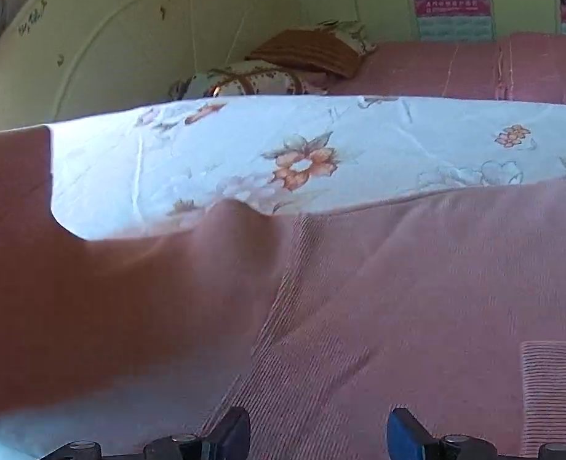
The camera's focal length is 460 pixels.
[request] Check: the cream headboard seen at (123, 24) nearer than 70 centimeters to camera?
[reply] No
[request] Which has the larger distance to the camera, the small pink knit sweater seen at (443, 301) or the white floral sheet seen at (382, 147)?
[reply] The white floral sheet
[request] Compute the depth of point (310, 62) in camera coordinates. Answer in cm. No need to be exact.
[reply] 151 centimeters
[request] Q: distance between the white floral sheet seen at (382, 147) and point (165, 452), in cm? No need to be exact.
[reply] 31 centimeters
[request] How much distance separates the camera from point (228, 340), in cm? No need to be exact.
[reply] 22 centimeters
